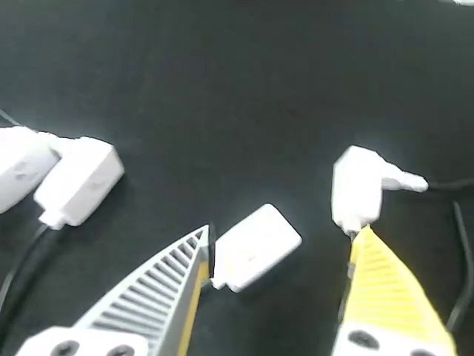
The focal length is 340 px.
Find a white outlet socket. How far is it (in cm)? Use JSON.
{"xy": [255, 248], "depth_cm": 19.6}
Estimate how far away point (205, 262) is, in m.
0.114
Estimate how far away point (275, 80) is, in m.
0.295
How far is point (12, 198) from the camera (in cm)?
20.7
